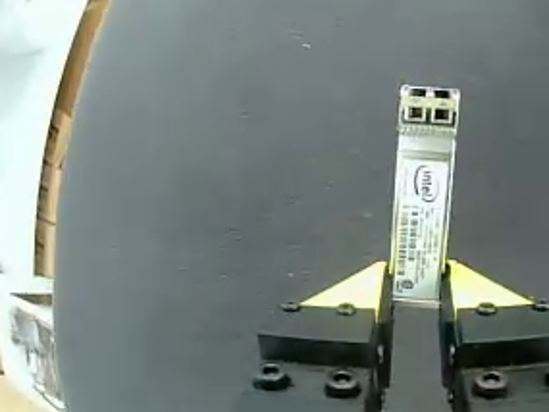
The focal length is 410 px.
(1) How far is the spot at (542,235) located from the optical module at (420,191)?
A. 0.117m B. 0.189m C. 0.073m D. 0.306m
Solution: C. 0.073m
(2) Depth to the spot at (428,212), please.
A. 0.094m B. 0.152m
Solution: A. 0.094m
(3) How far does the optical module at (420,191) lie from the point of view of this shot?
A. 0.052m B. 0.093m C. 0.029m
Solution: B. 0.093m
(4) What's the range from the camera to the spot at (261,180)?
A. 0.659m B. 0.171m C. 0.335m D. 1.293m
Solution: B. 0.171m
(5) The spot at (133,99) is how far from the spot at (428,212)?
A. 0.277m B. 0.169m
Solution: B. 0.169m
(6) Estimate how far from the lens the spot at (222,2) is.
A. 0.117m B. 0.194m C. 0.071m D. 0.043m
Solution: B. 0.194m
(7) Say the depth of the spot at (339,116).
A. 0.106m B. 0.161m C. 0.069m D. 0.246m
Solution: B. 0.161m
